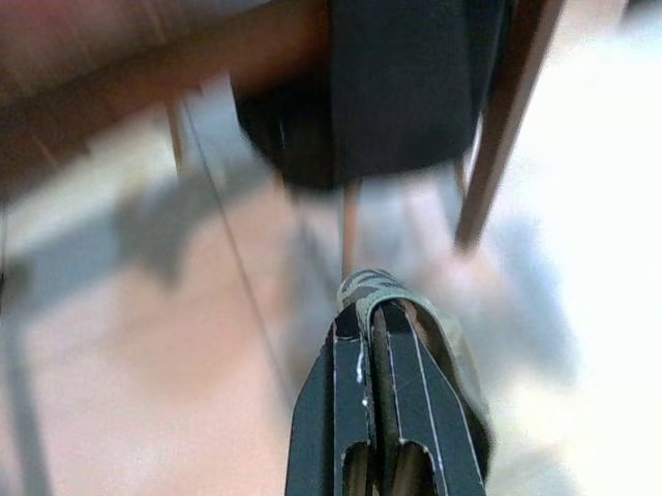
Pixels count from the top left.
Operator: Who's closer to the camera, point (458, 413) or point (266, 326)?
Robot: point (458, 413)
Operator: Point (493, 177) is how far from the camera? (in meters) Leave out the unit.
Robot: 0.743
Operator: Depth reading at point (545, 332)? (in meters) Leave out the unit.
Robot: 0.783
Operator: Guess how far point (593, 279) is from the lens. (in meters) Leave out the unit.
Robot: 0.829
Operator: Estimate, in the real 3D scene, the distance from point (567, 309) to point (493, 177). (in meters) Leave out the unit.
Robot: 0.299
